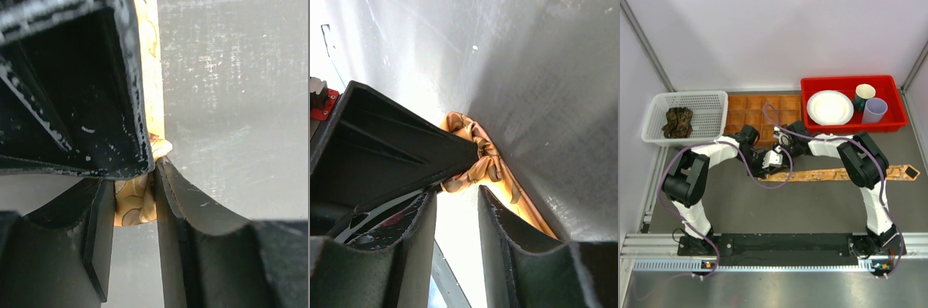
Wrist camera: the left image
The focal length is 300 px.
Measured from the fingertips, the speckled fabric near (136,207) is 22 millimeters away.
